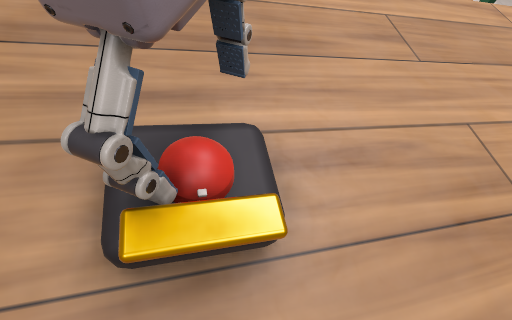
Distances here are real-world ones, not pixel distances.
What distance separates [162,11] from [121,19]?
0.043 ft

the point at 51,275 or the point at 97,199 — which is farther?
the point at 97,199

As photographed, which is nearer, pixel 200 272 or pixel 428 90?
pixel 200 272

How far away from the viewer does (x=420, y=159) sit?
1.069ft

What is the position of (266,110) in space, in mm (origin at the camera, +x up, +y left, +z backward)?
(57, -12, -314)

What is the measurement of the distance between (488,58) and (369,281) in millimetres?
520

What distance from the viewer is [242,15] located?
0.606 feet

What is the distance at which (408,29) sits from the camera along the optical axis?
49.9 centimetres

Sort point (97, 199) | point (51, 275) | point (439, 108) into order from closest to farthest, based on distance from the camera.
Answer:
1. point (51, 275)
2. point (97, 199)
3. point (439, 108)

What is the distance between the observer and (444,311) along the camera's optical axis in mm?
233

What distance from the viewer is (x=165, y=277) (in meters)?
0.201

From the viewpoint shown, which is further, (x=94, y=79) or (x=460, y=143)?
(x=460, y=143)

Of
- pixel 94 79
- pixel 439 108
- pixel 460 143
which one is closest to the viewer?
pixel 94 79

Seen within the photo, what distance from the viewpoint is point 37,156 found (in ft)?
0.750

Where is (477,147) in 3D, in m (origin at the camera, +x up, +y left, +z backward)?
(0.016, -0.291, -0.361)

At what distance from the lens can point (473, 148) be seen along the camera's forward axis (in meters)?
0.358

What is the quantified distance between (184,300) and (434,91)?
0.433 metres

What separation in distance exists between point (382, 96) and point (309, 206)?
8.40 inches

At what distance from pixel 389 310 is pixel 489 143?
0.959 feet

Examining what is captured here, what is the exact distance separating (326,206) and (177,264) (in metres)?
0.143

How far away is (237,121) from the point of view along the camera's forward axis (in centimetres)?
29.6

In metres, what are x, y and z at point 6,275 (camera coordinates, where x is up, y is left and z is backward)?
(-0.076, 0.165, -0.182)

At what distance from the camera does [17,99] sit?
0.253 metres
